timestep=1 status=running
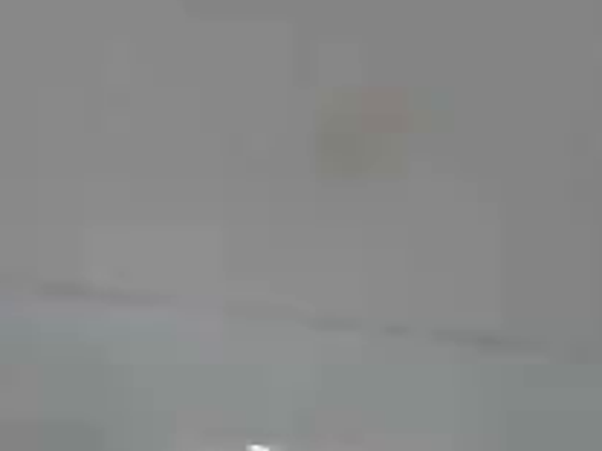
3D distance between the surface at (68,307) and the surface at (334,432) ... 23.1 centimetres
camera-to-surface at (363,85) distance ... 63.3 centimetres
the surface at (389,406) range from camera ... 60.1 centimetres
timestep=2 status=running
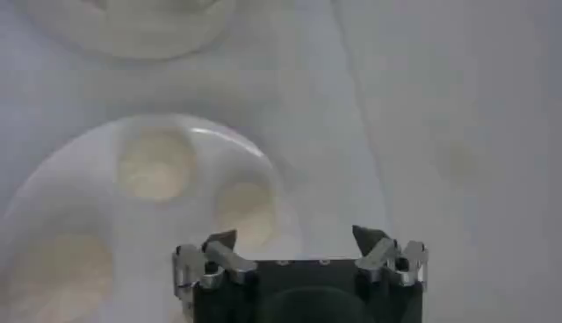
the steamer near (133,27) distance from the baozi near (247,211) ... 27.4 centimetres
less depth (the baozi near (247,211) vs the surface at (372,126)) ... The baozi near (247,211)
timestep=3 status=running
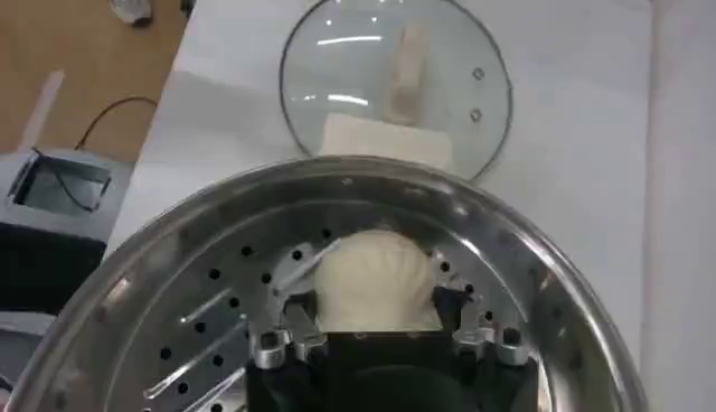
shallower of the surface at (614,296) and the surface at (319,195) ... The surface at (319,195)
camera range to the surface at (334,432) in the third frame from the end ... 57.2 centimetres
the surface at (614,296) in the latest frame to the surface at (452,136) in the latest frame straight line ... 26.4 centimetres
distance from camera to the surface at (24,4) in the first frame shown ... 62.3 centimetres
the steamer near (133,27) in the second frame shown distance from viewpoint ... 35.6 centimetres
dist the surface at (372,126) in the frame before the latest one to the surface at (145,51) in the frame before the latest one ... 36.7 centimetres
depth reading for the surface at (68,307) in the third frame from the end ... 68.8 centimetres
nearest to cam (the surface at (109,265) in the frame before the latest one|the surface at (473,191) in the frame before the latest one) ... The surface at (109,265) in the frame before the latest one
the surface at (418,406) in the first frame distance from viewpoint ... 60.1 centimetres
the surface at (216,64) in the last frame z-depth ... 43.4 centimetres
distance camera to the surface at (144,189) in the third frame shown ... 39.3 centimetres
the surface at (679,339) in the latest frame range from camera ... 37.8 centimetres
